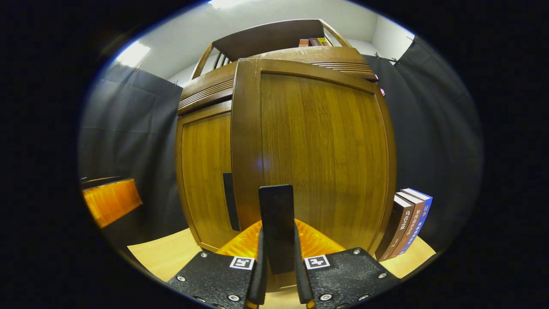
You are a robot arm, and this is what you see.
[request] I need the actual distance from point (244, 258) to point (372, 142), not the on-screen one. [m] Reply in plain English.
[reply] The straight-line distance between point (244, 258) and point (372, 142) is 0.260 m.
[request] Could you estimate how far point (366, 206) is from the camera (m)? Reply in plain English.
[reply] The range from the camera to point (366, 206) is 0.201 m.
[request] Is point (299, 159) less than 0.12 m away from where the picture was taken?
[reply] no
[request] From this vantage point, how far off is point (242, 201) (m)? Reply in plain English.
[reply] Point (242, 201) has a depth from the camera of 0.161 m.
[request] is point (275, 259) closer than 0.23 m to the camera
[reply] yes
